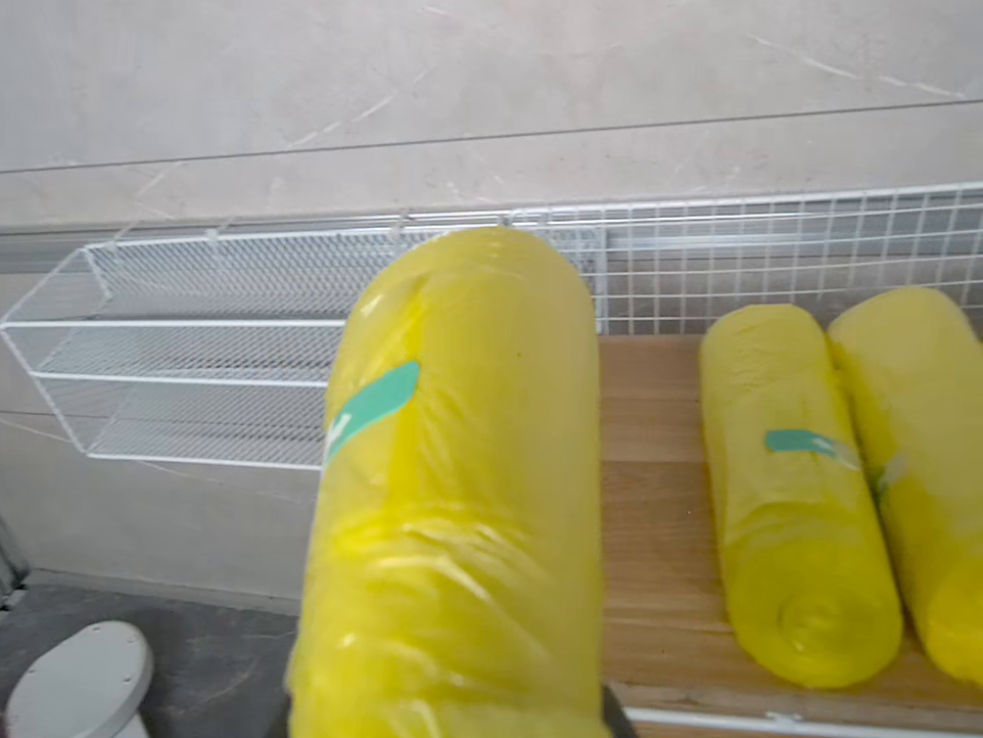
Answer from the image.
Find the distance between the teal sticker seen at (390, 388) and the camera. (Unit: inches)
3.9
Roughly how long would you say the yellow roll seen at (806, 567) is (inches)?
5.3
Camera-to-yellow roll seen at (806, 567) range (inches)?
7.4
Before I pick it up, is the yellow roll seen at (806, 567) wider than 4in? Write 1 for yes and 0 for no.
0
